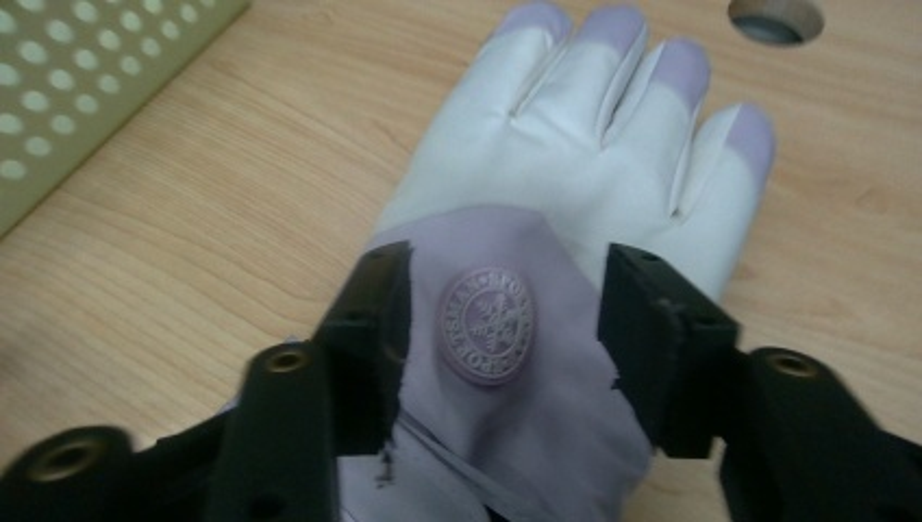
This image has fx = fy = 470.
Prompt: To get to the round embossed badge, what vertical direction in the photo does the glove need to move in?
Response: Down

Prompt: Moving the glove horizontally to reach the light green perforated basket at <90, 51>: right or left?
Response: Left

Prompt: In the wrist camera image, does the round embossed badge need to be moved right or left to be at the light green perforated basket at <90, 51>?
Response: Left

